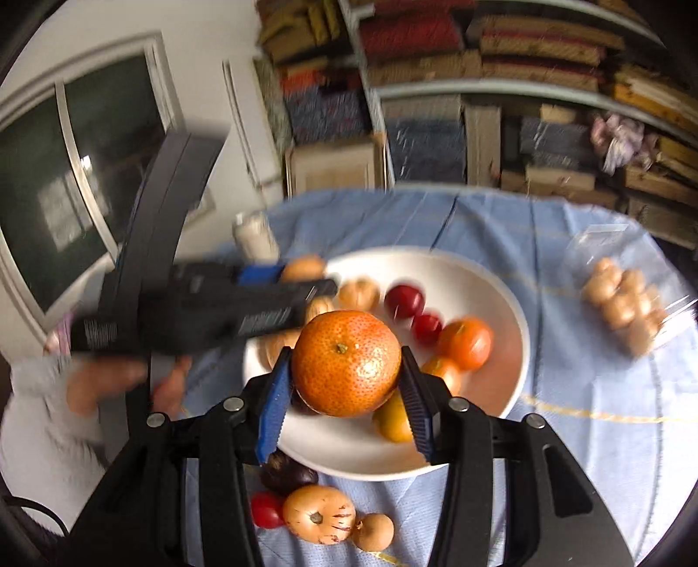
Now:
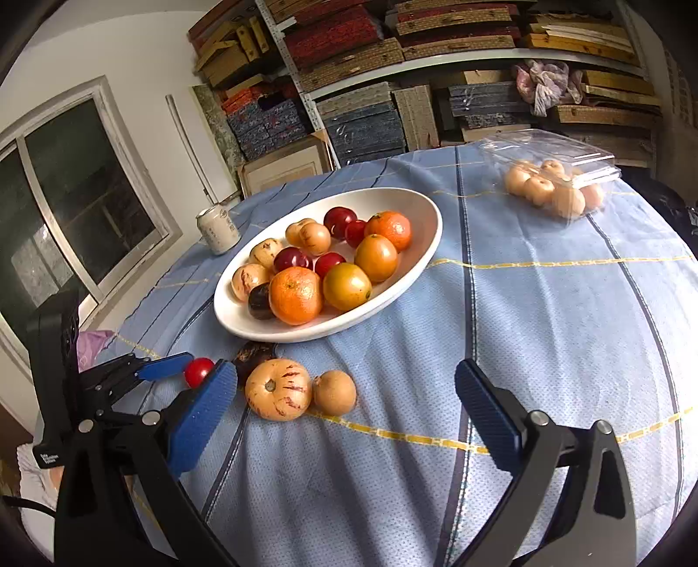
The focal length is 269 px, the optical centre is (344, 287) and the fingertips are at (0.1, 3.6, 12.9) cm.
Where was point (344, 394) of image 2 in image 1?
[382, 542]
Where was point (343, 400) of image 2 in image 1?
[379, 545]
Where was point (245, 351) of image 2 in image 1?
[278, 458]
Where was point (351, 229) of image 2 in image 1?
[421, 325]
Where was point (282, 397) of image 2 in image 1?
[329, 534]
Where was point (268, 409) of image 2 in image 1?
[309, 537]
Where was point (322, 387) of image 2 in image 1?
[363, 534]
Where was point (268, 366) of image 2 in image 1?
[318, 499]
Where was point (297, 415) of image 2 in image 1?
[335, 543]
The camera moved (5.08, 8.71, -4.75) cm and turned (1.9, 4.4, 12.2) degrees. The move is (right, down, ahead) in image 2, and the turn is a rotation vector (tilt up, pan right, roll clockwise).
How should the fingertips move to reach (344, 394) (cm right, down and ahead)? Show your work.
In image 1: (382, 542)
Lens distortion: too large to triangulate
Depth ≈ 15.1 cm
Right of the camera ≈ 0.0 cm
Down from the camera ≈ 6.3 cm
Offset = (right, down, depth) − fingertips = (0.0, 6.3, 15.1) − (0.1, 3.6, 12.9) = (-0.1, 2.7, 2.2) cm
Is that point where the fingertips would close? no
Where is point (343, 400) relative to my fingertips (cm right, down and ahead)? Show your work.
In image 1: (379, 545)
Lens distortion: too large to triangulate
Depth ≈ 15.0 cm
Right of the camera ≈ -0.1 cm
Down from the camera ≈ 6.7 cm
Offset = (right, down, depth) − fingertips = (-0.1, 6.7, 15.0) − (0.1, 3.6, 12.9) = (-0.2, 3.1, 2.1) cm
Is that point where the fingertips would close? no
